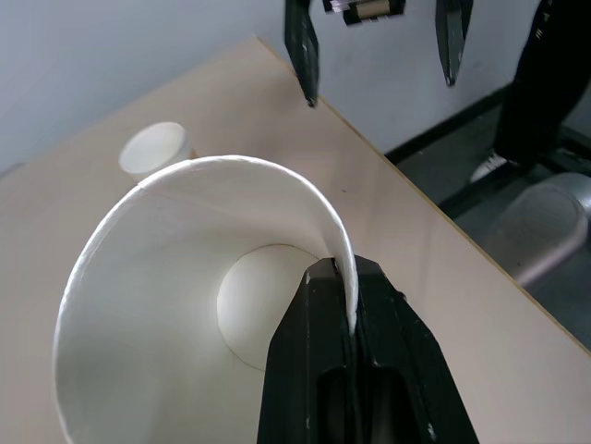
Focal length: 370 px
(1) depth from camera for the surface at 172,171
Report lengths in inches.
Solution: approximately 2.9 in
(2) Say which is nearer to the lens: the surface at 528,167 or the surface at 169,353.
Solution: the surface at 169,353
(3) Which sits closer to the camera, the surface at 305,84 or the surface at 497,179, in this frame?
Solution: the surface at 305,84
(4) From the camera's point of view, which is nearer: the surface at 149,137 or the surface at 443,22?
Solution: the surface at 443,22
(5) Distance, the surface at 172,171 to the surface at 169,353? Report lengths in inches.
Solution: approximately 2.5 in
